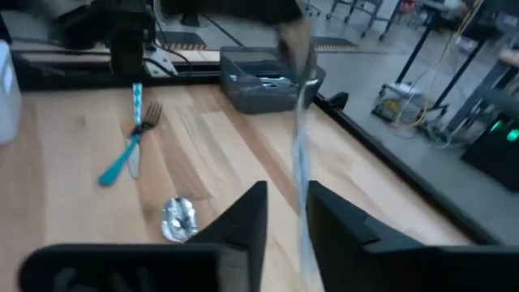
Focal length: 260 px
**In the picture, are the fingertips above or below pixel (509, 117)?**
Below.

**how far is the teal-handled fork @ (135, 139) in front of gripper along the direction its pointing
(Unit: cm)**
Approximately 26.5 centimeters.

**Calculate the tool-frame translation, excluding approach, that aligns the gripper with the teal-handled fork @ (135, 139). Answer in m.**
0.200 meters left, then 0.069 meters down.

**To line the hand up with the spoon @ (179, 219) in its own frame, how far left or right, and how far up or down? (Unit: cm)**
10.2 centimeters left, then 11.7 centimeters down.

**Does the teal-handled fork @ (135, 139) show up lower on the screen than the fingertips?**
No.

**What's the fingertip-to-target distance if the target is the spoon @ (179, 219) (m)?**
Approximately 0.209 meters.

